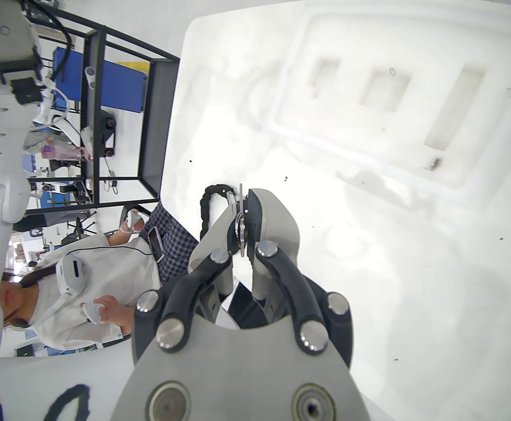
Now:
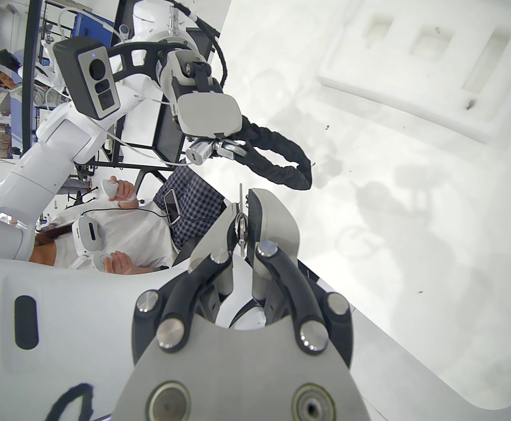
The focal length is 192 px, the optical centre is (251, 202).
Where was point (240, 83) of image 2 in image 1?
[200, 126]
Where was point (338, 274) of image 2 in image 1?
hidden
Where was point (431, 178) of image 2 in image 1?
[396, 240]
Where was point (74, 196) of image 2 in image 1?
[73, 223]
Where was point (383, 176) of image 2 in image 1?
[346, 235]
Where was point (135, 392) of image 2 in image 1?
on the gripper
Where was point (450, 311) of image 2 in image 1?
[426, 382]
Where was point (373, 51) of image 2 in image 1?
[320, 101]
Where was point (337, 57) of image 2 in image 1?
[284, 107]
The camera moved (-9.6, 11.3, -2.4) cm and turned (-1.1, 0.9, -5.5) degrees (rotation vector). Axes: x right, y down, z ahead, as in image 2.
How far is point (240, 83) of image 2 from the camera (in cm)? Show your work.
In image 1: (200, 126)
Lens distortion: small
Without the rotation = (200, 126) rotated by (1.1, -0.9, 5.5) degrees = (204, 117)
Disparity in x = 204 - 240 = -36 px
Pixels from centre = 204 - 251 = -47 px
Depth = (focal length * move right - pixels from centre * move ahead) / disparity = (192 * (-9.6) - (-47) * (-2.4)) / (-36) = (-1843.2 - 112.8) / (-36) = -1956 / (-36) = 54.3 cm
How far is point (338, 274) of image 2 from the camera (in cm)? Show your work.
In image 1: hidden, so can't triangulate
Depth by eye ≈ 40.4 cm
